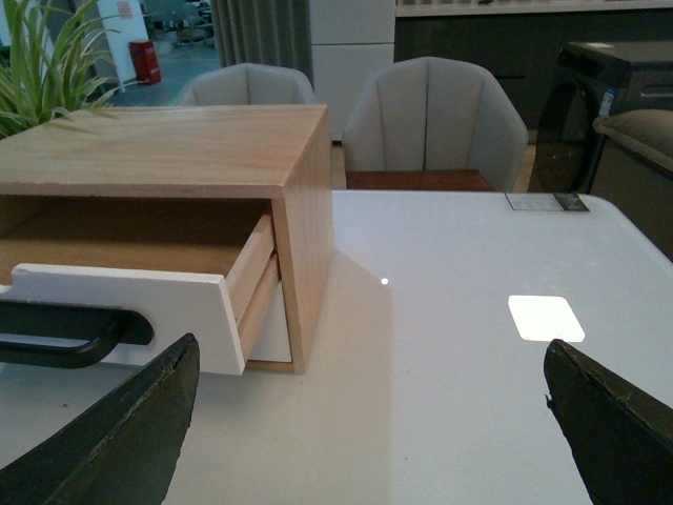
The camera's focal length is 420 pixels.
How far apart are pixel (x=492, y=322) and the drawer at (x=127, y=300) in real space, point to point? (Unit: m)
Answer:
about 0.420 metres
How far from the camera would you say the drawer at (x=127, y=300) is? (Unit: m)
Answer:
about 0.259 metres
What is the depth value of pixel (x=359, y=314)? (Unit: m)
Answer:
about 0.537 metres
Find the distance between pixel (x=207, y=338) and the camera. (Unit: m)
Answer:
about 0.267 metres
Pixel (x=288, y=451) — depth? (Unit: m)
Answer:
about 0.379 metres
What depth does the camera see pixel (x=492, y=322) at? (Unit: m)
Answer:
about 0.521 metres
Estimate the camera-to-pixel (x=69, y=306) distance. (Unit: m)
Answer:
about 0.267 metres
